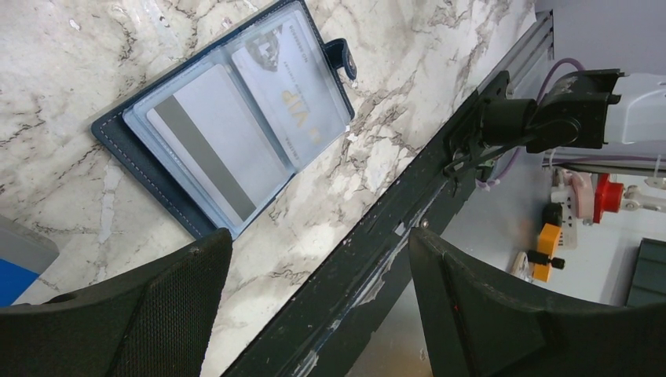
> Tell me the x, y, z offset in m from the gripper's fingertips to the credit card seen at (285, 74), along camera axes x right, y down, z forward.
[-0.026, -0.097, 0.076]
